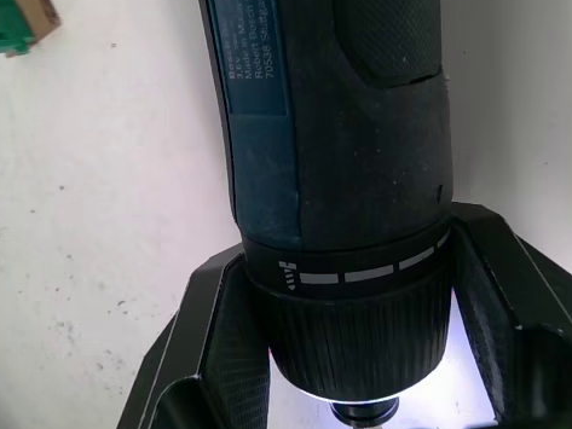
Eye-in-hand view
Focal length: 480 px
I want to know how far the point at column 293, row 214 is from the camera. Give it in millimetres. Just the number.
72
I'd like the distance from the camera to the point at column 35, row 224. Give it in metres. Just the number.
0.169
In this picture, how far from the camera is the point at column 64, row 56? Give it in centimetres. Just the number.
13.2
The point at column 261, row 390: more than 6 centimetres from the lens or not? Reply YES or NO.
YES.
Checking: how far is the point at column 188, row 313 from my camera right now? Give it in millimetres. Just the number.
75
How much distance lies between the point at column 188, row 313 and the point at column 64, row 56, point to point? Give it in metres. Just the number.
0.094
